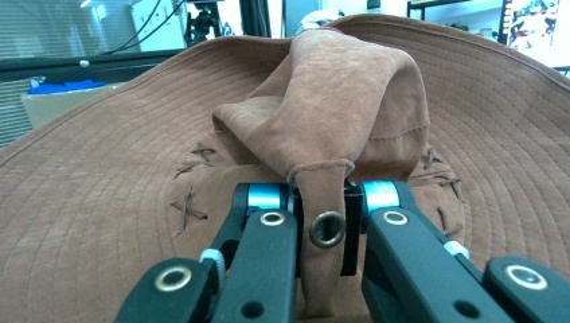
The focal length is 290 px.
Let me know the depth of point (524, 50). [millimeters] 1214
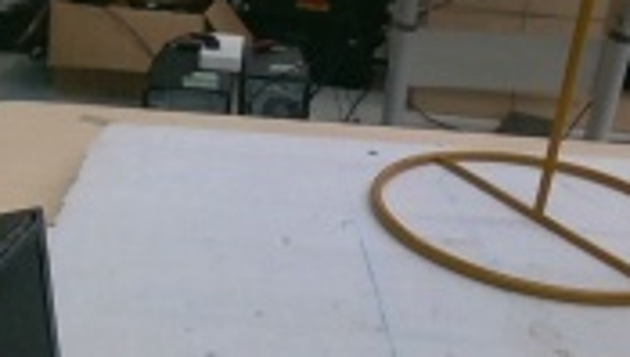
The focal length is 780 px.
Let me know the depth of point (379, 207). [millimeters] 401
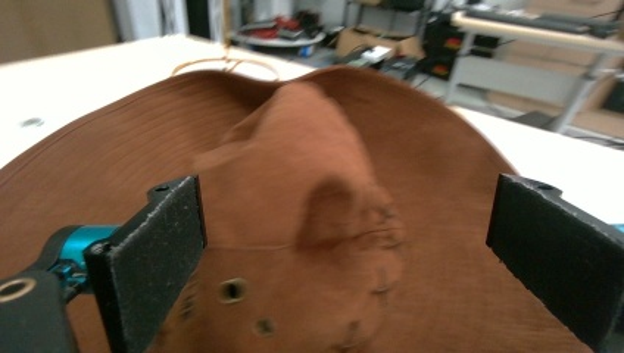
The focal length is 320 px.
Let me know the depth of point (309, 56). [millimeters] 3018
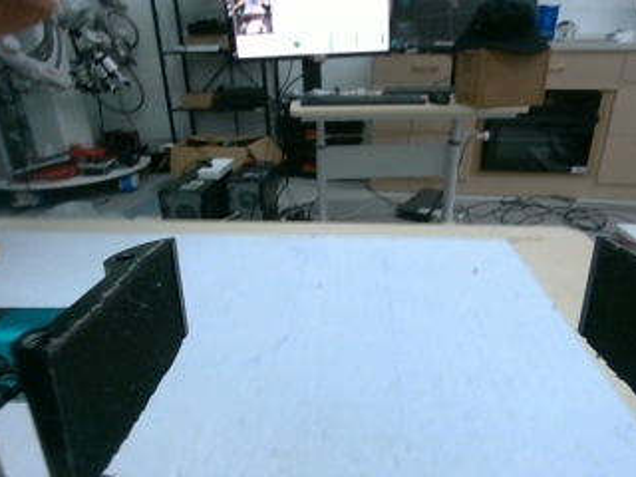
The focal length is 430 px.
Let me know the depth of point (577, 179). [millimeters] 2538
